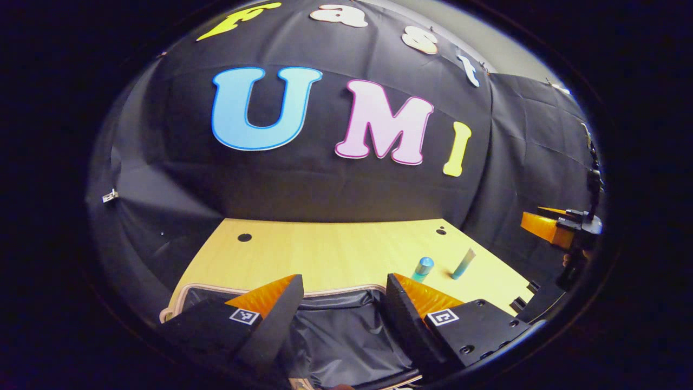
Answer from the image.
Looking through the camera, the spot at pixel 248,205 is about 23.8in away.
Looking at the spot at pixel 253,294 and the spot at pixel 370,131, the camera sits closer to the spot at pixel 253,294.
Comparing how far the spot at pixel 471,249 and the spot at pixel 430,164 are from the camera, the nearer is the spot at pixel 471,249.
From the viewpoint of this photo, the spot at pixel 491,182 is 32.0in away.
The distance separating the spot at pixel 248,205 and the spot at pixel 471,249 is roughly 31.5in.
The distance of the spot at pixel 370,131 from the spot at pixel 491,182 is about 33.6in.
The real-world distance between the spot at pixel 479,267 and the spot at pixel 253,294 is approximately 29.1in.
